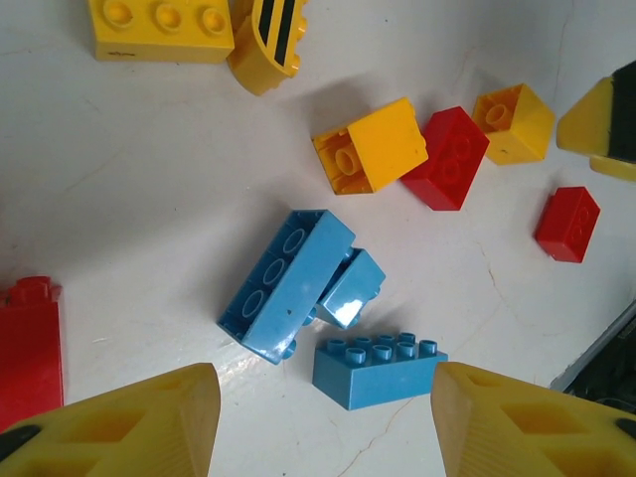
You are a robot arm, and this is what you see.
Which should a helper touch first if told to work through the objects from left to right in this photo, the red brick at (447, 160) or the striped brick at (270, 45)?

the striped brick

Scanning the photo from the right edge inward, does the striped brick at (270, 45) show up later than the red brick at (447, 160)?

yes

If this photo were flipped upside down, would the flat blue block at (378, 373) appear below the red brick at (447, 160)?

no

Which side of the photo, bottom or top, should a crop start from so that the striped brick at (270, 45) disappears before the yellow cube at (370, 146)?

top

